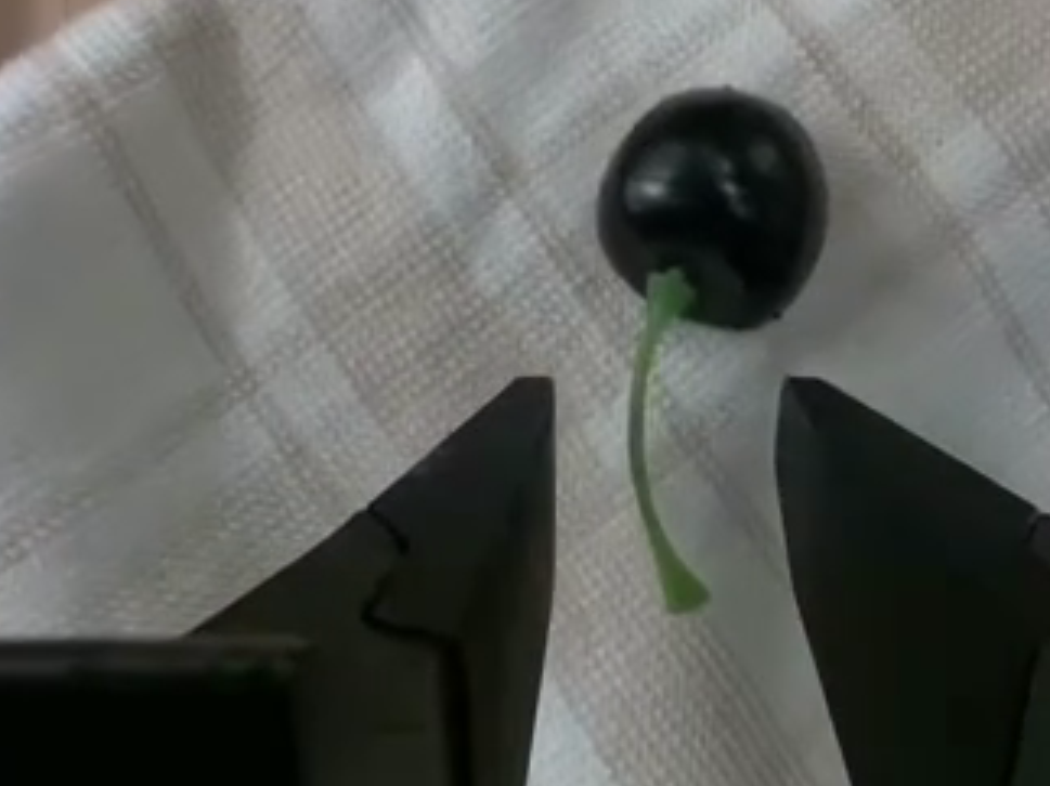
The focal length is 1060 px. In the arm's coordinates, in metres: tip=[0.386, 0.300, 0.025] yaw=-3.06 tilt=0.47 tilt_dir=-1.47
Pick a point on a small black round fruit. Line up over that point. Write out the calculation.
Small black round fruit: at (716, 180)
Spot straight below the gripper: (679, 427)
Error right in the image ≈ 0.002 m
Error up in the image ≈ 0.025 m
Image right, in the arm's axes = (cos(yaw), sin(yaw)) = (cos(-3.06), sin(-3.06)) = (-0.997, -0.082)
Image up, in the arm's axes = (-sin(yaw), cos(yaw)) = (0.082, -0.997)
Move = error right × image right + error up × image up = 0.002 × (-0.997, -0.082) + 0.025 × (0.082, -0.997) = (0.000, -0.025) m
New position = tip + move = (0.386, 0.300) + (0.000, -0.025) = (0.386, 0.275) m
Distance to move = √(0.000² + (-0.025)²) = 0.025 m
Lined up to begin with (within 0.02 m)? 0.025 ≥ 0.02, so no
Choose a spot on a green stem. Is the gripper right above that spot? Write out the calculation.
Green stem: at (671, 293)
Spot straight below the gripper: (679, 427)
Error right in the image ≈ -0.002 m
Error up in the image ≈ 0.014 m
Image right, in the arm's axes = (cos(yaw), sin(yaw)) = (cos(-3.06), sin(-3.06)) = (-0.997, -0.082)
Image up, in the arm's axes = (-sin(yaw), cos(yaw)) = (0.082, -0.997)
Move = error right × image right + error up × image up = -0.002 × (-0.997, -0.082) + 0.014 × (0.082, -0.997) = (0.003, -0.014) m
New position = tip + move = (0.386, 0.300) + (0.003, -0.014) = (0.389, 0.286) m
Distance to move = √(0.003² + (-0.014)²) = 0.014 m
Lined up (within 0.02 m)? 0.014 < 0.02, so yes
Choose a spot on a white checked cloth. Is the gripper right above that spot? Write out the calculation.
White checked cloth: at (43, 342)
Spot straight below the gripper: (679, 427)
Error right in the image ≈ -0.068 m
Error up in the image ≈ 0.010 m
Image right, in the arm's axes = (cos(yaw), sin(yaw)) = (cos(-3.06), sin(-3.06)) = (-0.997, -0.082)
Image up, in the arm's axes = (-sin(yaw), cos(yaw)) = (0.082, -0.997)
Move = error right × image right + error up × image up = -0.068 × (-0.997, -0.082) + 0.010 × (0.082, -0.997) = (0.069, -0.004) m
New position = tip + move = (0.386, 0.300) + (0.069, -0.004) = (0.455, 0.296) m
Distance to move = √(0.069² + (-0.004)²) = 0.069 m
Lined up (within 0.02 m)? 0.069 ≥ 0.02, so no
